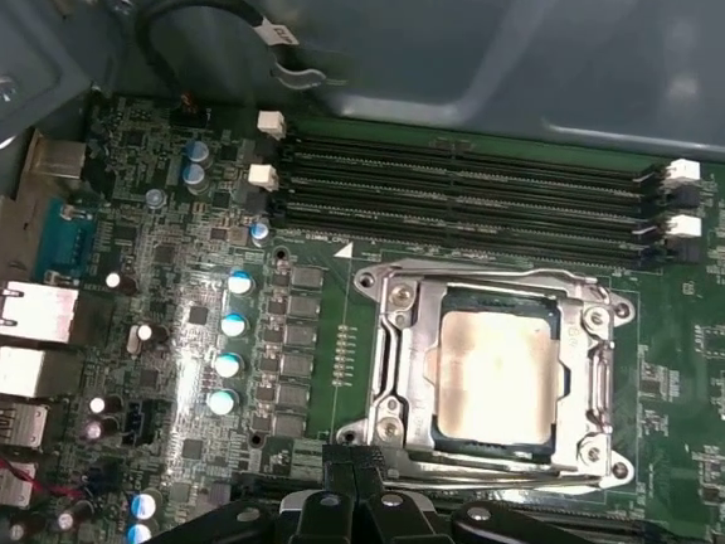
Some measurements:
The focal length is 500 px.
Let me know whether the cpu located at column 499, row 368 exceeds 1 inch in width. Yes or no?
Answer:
Yes
